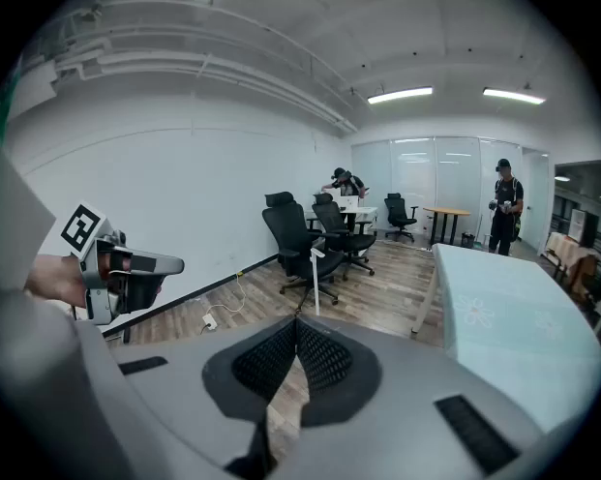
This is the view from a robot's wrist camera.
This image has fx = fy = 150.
The photo places the point at (292, 297) at a depth of 155cm.
In the comparison between the point at (285, 265) and the point at (264, 175), the closer to the camera is the point at (285, 265).
The point at (297, 243) sits 156cm from the camera.
A straight line from the point at (416, 215) to the point at (297, 243) would be 319cm long.
For the point at (416, 215) versus the point at (329, 271), the deeper object is the point at (416, 215).
The distance from the camera to the point at (263, 125) is 198cm.
The straight-line distance between the point at (329, 271) and the point at (292, 297) is 57cm.
The actual distance between the point at (264, 175) and the point at (285, 265) is close to 157cm.
